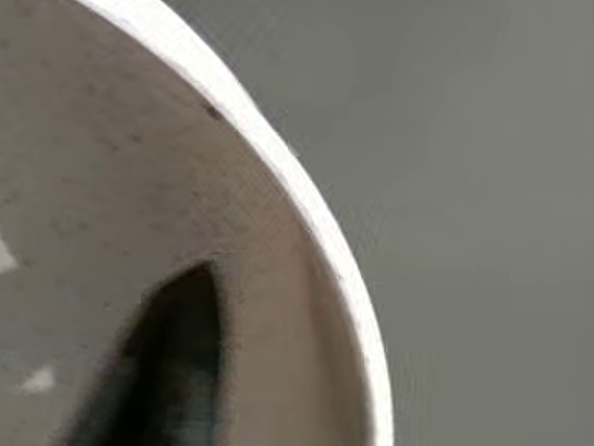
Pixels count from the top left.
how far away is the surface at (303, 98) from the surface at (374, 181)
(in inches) 1.1
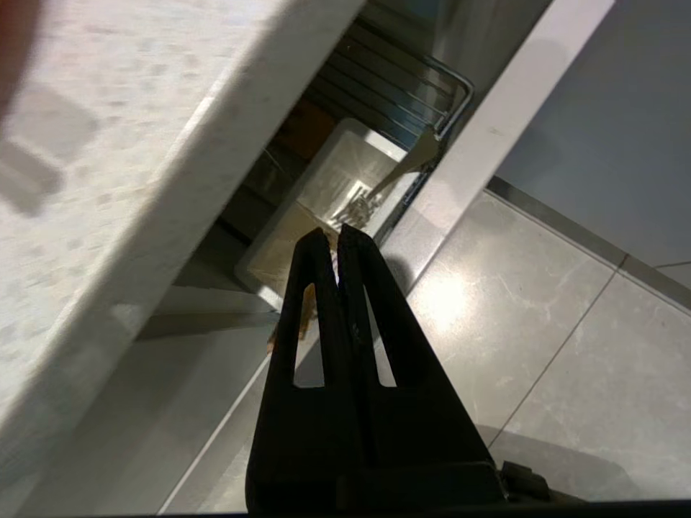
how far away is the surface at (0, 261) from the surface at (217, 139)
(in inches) 2.8
